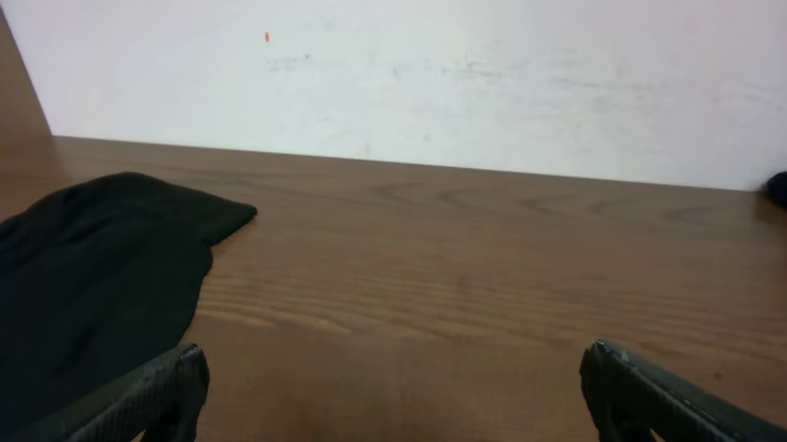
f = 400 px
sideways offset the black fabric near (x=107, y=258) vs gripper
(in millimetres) From here, 267 millimetres left.
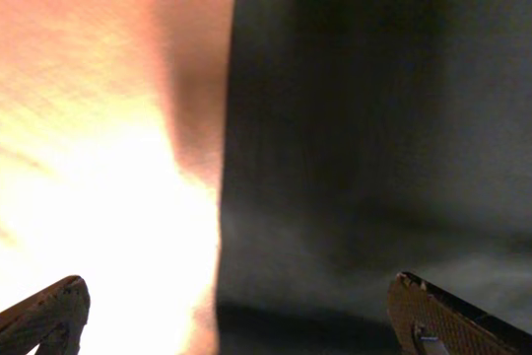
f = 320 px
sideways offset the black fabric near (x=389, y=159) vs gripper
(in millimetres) From here, 89 millimetres right.
